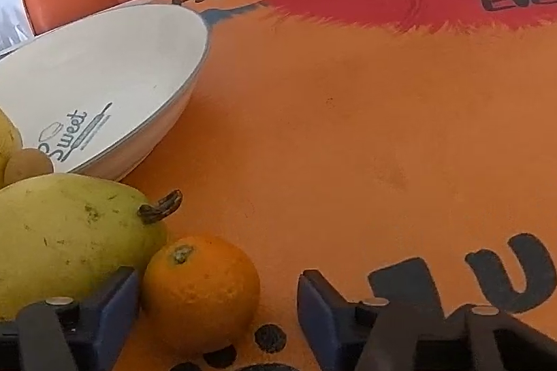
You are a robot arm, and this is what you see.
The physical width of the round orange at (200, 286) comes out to 3.7 cm.
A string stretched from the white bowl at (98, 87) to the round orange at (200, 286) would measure 21.2 cm.
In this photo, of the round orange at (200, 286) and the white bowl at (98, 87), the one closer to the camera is the round orange.
